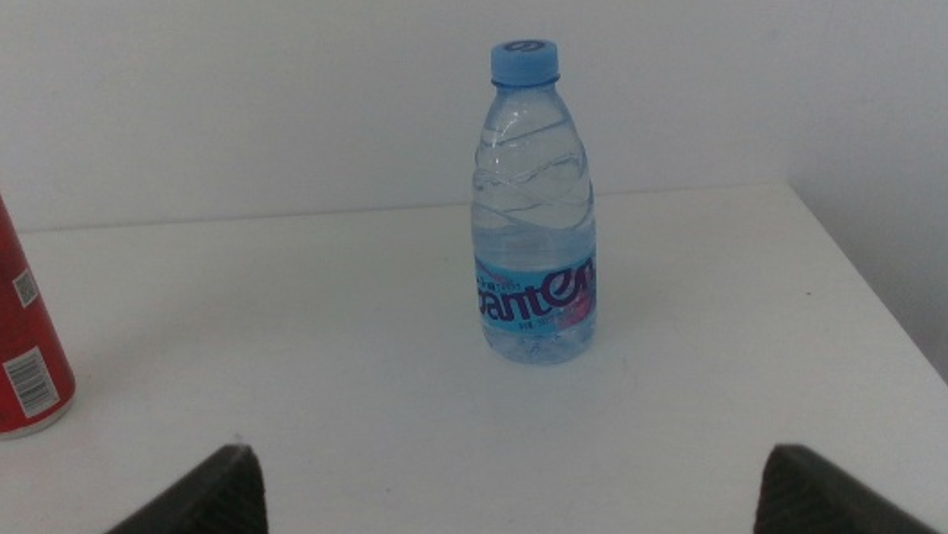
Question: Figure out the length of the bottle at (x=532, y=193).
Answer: Approximately 16.5 centimetres

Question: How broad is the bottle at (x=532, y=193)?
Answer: Approximately 6.0 centimetres

